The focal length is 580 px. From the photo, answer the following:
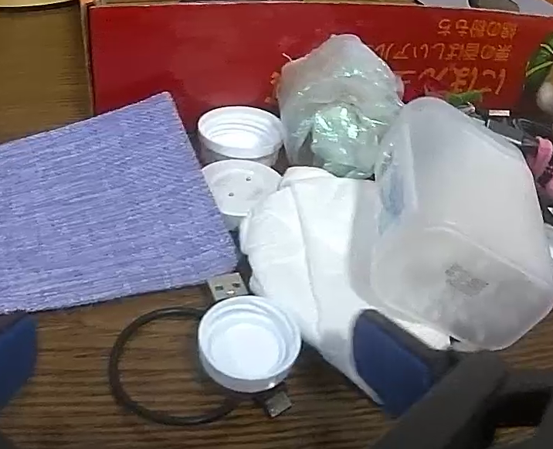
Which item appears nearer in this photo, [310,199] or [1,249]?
[1,249]

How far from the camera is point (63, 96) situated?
1.016 feet

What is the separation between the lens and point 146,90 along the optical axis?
0.862 feet

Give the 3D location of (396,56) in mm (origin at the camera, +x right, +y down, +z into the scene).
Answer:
(65, -87, 292)

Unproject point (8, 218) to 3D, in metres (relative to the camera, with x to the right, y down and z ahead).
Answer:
(-0.106, -0.001, 0.212)

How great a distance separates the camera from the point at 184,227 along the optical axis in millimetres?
216

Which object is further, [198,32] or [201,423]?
[198,32]

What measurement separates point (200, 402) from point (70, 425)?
40mm

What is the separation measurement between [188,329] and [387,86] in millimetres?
131

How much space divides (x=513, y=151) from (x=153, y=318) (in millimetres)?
155

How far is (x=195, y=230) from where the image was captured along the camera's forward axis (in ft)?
0.708

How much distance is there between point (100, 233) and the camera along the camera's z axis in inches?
8.37

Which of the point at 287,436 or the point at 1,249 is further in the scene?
the point at 1,249

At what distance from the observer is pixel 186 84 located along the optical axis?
10.50 inches

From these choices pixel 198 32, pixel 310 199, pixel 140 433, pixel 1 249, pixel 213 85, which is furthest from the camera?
pixel 213 85

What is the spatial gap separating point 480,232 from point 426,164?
32 millimetres

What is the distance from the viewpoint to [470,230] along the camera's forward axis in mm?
176

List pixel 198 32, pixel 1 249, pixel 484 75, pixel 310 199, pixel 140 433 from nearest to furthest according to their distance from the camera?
pixel 140 433, pixel 1 249, pixel 310 199, pixel 198 32, pixel 484 75

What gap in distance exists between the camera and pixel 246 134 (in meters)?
0.264

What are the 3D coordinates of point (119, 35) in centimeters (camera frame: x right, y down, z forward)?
(-6.9, -8.4, 24.0)

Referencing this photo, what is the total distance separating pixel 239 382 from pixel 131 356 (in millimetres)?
41

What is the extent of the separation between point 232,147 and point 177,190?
0.039 meters

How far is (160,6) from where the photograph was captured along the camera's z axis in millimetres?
237
